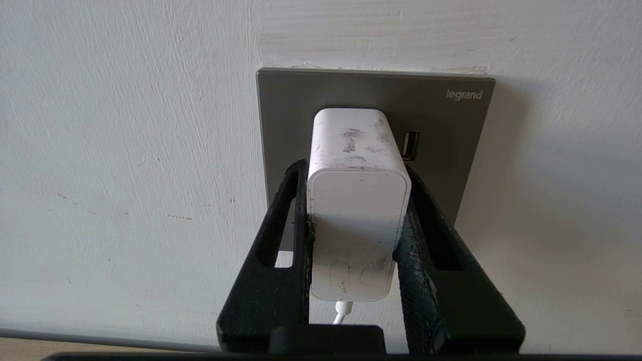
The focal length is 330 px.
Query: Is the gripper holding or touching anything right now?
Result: Yes, its black fingers are on either side of a white power adapter and appear to be gripping it.
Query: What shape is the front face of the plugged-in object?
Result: Rectangle with rounded corners
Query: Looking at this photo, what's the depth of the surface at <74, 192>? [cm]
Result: 17.1 centimeters
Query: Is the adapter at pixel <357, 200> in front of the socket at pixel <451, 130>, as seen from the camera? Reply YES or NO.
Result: YES
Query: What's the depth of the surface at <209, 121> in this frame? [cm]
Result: 14.7 centimeters
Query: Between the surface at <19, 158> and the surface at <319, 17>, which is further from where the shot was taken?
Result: the surface at <19, 158>
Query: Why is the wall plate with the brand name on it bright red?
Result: The wall plate isn't red; it's a dark grey.
